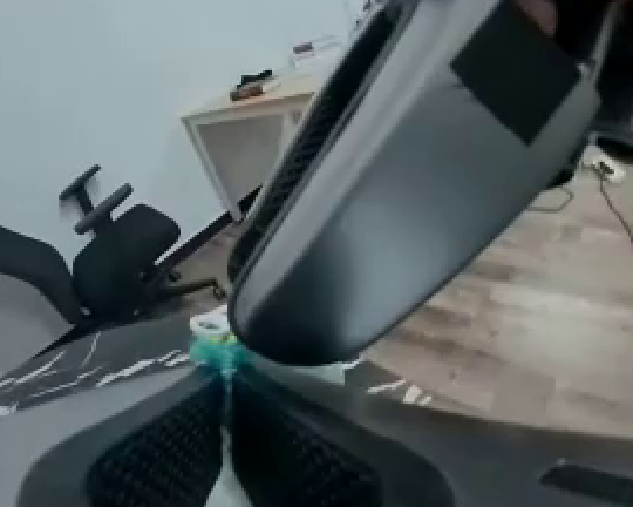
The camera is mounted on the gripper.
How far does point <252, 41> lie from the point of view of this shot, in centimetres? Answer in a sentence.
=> Looking through the camera, point <252, 41> is about 202.4 cm away.
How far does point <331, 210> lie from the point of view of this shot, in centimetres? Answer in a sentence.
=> Looking through the camera, point <331, 210> is about 7.9 cm away.
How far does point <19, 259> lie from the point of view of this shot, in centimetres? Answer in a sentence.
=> Looking through the camera, point <19, 259> is about 96.8 cm away.
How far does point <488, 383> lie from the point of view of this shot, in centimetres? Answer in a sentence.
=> Looking through the camera, point <488, 383> is about 101.9 cm away.
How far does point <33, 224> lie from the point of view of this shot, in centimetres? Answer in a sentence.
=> Looking through the camera, point <33, 224> is about 124.4 cm away.
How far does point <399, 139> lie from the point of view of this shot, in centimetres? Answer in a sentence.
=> Looking through the camera, point <399, 139> is about 7.4 cm away.
